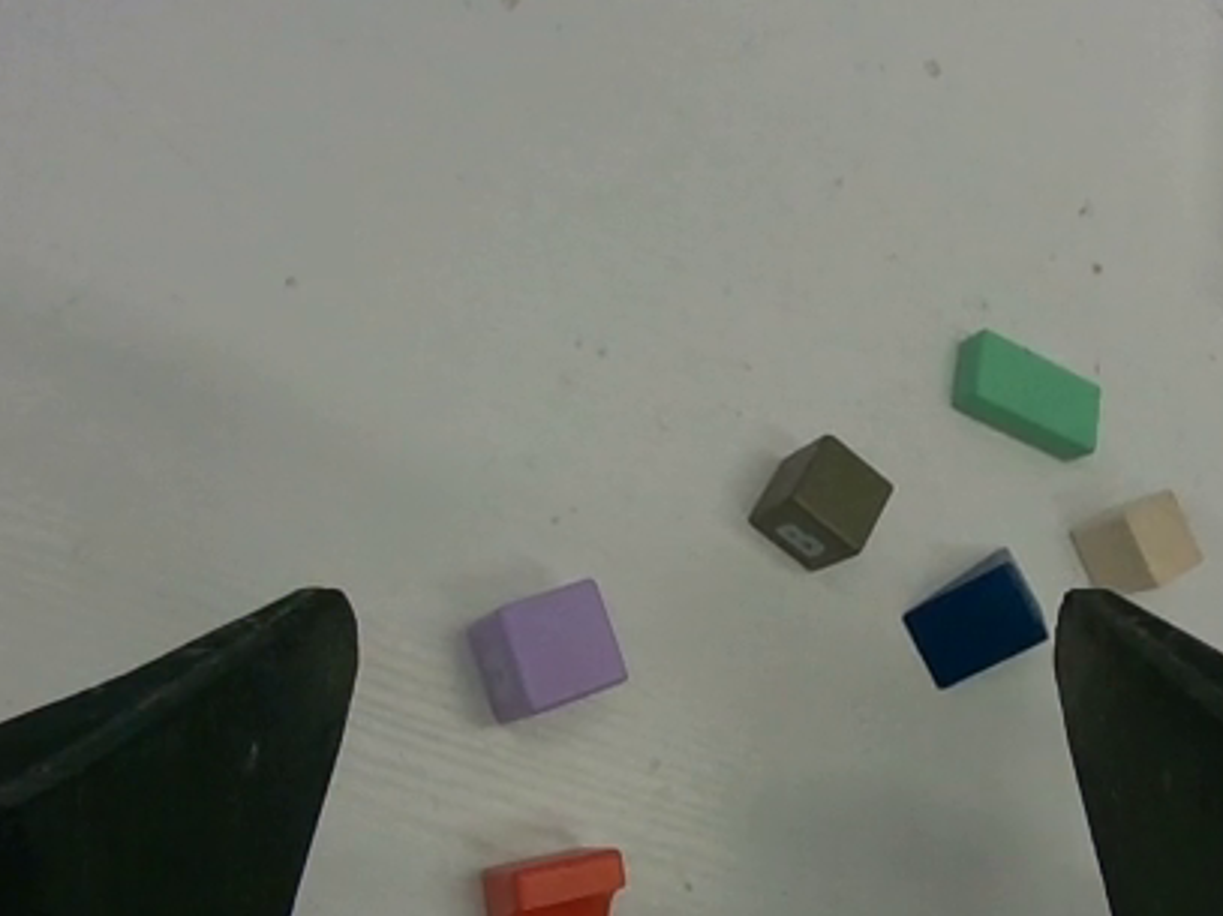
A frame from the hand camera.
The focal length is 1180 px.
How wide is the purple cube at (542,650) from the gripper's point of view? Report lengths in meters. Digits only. 0.037
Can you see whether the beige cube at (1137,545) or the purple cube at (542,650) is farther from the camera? beige cube
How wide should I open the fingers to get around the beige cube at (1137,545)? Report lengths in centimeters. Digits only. 4.1
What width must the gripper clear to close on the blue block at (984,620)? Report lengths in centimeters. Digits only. 4.2
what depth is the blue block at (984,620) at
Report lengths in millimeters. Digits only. 394
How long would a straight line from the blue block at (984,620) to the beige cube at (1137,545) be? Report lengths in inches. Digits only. 2.8
